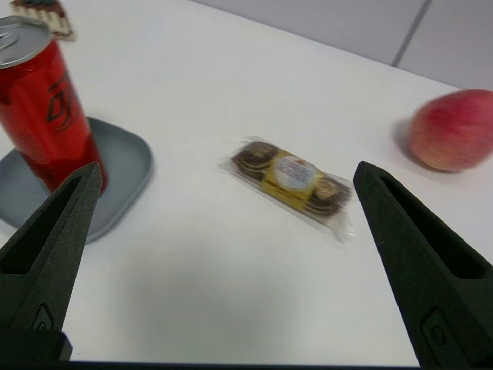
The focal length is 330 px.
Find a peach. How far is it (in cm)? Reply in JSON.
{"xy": [457, 128], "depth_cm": 29.1}
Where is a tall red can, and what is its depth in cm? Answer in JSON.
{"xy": [30, 103], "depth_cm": 20.4}
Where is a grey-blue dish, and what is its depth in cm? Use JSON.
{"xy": [123, 160], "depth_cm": 33.7}
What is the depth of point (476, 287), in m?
0.069
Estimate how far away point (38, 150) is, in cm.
23.6
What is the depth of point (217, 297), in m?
0.257
